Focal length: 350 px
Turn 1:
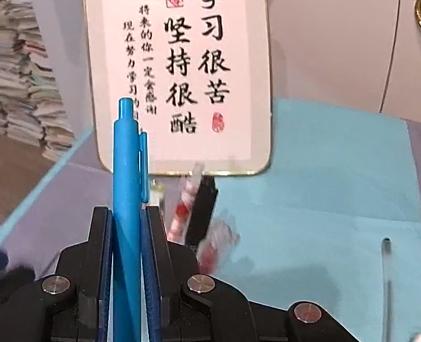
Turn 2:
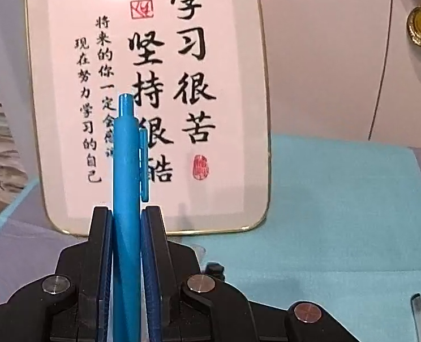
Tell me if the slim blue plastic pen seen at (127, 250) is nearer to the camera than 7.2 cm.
nope

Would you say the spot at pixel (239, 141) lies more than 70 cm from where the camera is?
nope

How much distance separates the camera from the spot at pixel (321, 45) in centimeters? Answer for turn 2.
~51.6 cm

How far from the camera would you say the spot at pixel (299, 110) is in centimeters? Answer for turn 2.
~59.7 cm

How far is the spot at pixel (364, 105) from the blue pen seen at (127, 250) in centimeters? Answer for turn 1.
~64.8 cm

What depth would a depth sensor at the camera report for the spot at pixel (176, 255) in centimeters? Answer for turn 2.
~9.8 cm

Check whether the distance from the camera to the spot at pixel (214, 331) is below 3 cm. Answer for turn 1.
nope

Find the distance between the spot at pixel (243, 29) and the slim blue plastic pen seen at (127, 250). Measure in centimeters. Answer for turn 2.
~20.6 cm

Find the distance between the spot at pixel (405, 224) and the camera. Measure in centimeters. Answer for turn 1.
~32.3 cm

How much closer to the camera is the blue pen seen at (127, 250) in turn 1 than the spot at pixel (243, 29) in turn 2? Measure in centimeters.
14.4 cm

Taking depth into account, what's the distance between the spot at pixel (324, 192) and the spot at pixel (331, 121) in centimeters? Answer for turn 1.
~12.7 cm

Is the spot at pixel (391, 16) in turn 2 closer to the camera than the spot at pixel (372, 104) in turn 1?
yep

